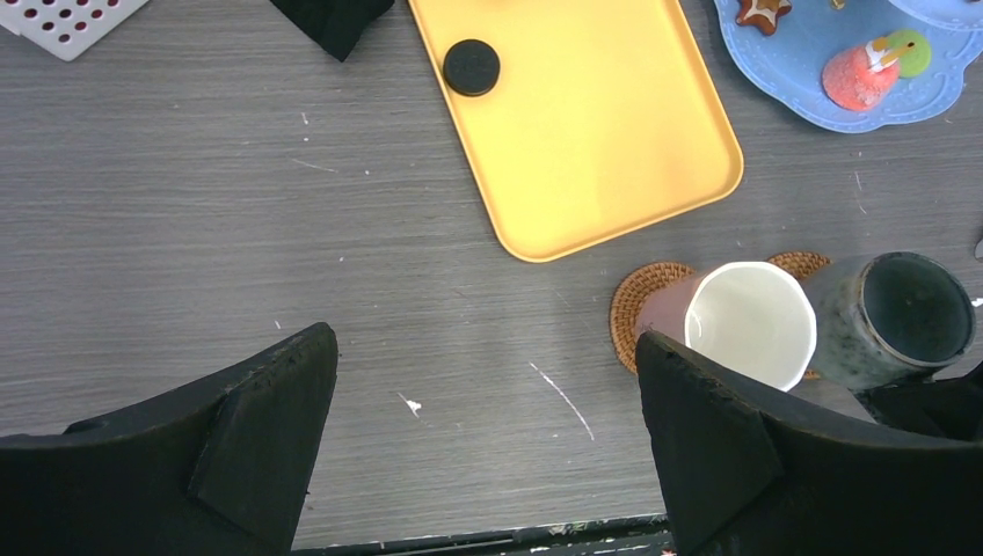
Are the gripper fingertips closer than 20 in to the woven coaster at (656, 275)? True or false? True
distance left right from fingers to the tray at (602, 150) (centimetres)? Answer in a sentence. The side offset from the fingertips to the tray at (602, 150) works out to 9.5 cm to the right.
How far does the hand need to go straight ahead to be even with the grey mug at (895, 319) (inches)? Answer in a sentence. The gripper's remaining advance to be level with the grey mug at (895, 319) is 4.4 in.
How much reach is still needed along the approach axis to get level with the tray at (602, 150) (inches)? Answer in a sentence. For the fingertips to be even with the tray at (602, 150), the arm must advance 10.7 in.
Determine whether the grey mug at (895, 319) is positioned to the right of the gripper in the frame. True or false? True
